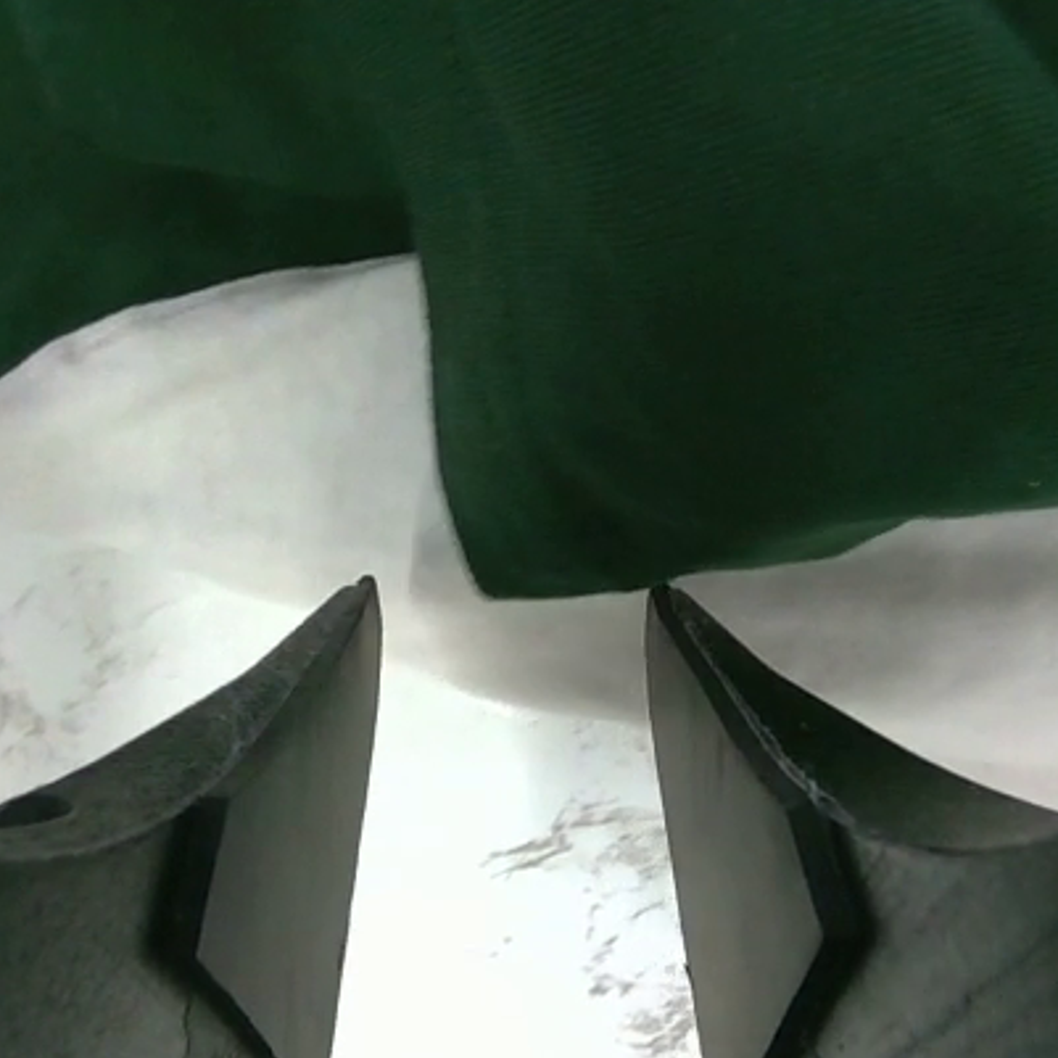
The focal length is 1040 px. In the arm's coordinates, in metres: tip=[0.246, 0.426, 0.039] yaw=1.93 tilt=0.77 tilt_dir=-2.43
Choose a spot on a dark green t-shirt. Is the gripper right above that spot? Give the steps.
Dark green t-shirt: at (848, 183)
Going straight down, the gripper lands at: (537, 589)
Gap right in the image ≈ 0.045 m
Gap up in the image ≈ 0.055 m
Image right, in the arm's axes = (cos(yaw), sin(yaw)) = (cos(1.93), sin(1.93)) = (-0.352, 0.936)
Image up, in the arm's axes = (-sin(yaw), cos(yaw)) = (-0.936, -0.352)
Move = gap right × image right + gap up × image up = 0.045 × (-0.352, 0.936) + 0.055 × (-0.936, -0.352) = (-0.067, 0.023) m
Goal = tip + move = (0.246, 0.426) + (-0.067, 0.023) = (0.179, 0.449) m
Length of the move = √((-0.067)² + 0.023²) = 0.071 m
Lined up (within 0.02 m)? 0.071 ≥ 0.02, so no
